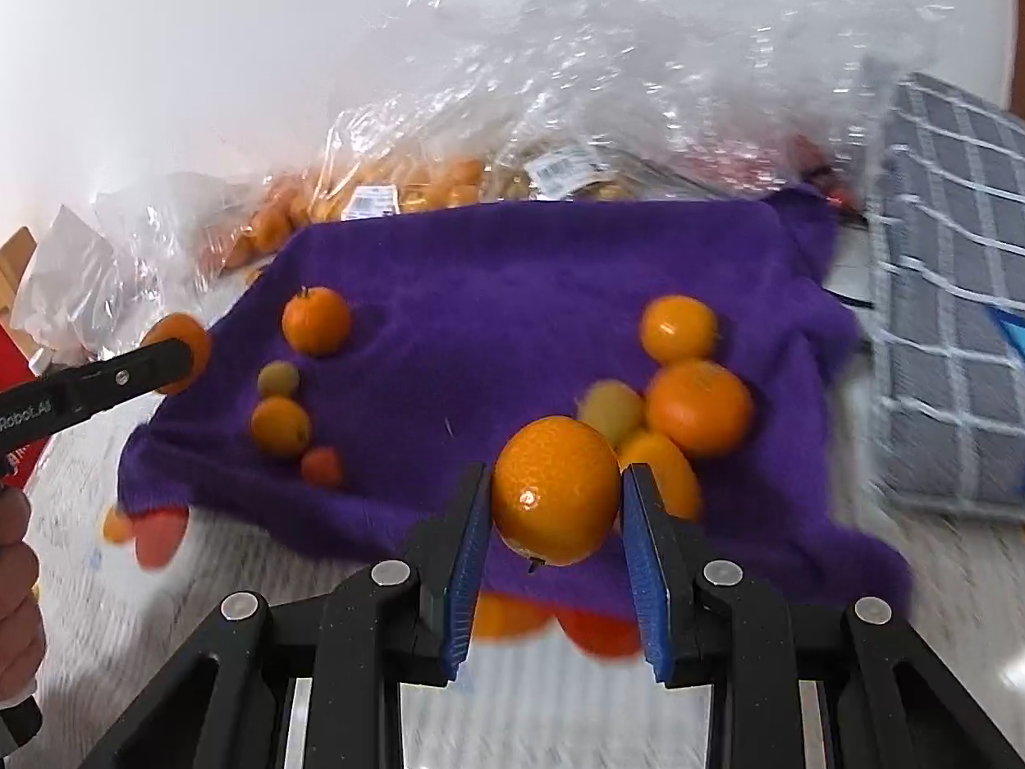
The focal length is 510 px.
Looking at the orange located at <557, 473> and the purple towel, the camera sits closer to the orange.
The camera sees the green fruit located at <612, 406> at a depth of 0.196 meters.
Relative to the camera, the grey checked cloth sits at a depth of 0.216 meters.
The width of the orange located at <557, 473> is 0.029 meters.
